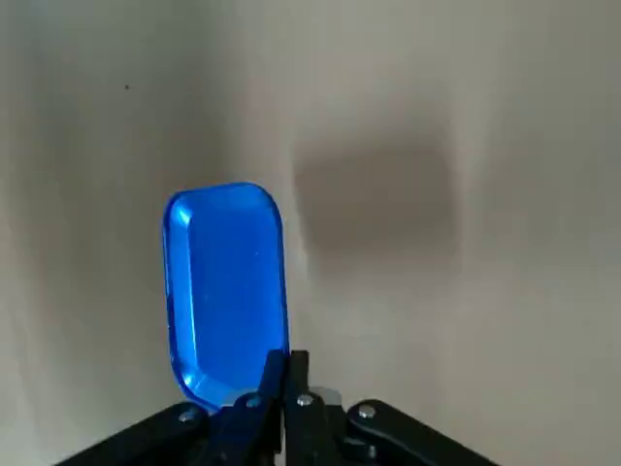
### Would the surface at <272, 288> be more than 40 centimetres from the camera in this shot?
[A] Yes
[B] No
B

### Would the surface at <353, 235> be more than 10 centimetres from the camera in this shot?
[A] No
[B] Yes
B

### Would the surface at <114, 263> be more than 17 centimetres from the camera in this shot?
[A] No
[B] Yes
B

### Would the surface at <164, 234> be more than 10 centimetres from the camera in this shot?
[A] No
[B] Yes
B

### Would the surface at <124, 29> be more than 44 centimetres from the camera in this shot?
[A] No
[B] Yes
A

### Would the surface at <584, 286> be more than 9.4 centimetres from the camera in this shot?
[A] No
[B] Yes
B

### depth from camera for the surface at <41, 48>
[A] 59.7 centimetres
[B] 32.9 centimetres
B

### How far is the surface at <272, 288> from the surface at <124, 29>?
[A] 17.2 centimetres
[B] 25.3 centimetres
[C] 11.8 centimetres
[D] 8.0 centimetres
B

